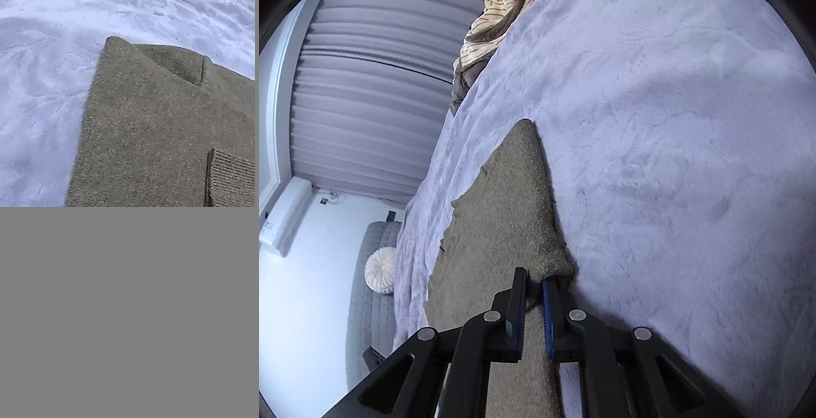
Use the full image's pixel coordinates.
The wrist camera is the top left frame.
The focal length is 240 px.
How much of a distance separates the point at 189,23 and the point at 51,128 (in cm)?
20.9

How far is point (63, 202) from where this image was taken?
121 millimetres

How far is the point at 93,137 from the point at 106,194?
36mm

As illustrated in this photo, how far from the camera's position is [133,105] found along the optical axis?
0.553 feet

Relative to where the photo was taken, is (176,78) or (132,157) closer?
(132,157)

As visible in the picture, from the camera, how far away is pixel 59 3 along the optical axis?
252 millimetres

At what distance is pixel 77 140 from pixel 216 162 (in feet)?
0.323

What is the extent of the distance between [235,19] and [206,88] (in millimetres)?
206

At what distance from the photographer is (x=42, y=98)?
0.161 meters

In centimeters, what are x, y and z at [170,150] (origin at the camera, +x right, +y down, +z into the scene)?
(2.9, 3.2, 15.4)

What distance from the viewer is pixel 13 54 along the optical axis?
180mm

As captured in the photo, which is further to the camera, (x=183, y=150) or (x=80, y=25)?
(x=80, y=25)

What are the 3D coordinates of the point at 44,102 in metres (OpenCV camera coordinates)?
(-0.059, -0.003, 0.160)

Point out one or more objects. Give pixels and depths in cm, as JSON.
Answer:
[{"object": "ribbed sleeve cuff", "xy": [244, 175], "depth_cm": 15.8}, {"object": "brown-grey knit sweater", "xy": [156, 136], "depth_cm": 15.8}]

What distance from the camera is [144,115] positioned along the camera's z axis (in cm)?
16.6

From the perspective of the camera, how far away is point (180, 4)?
0.974 ft

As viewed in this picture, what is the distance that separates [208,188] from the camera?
0.142m

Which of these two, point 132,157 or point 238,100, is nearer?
point 132,157
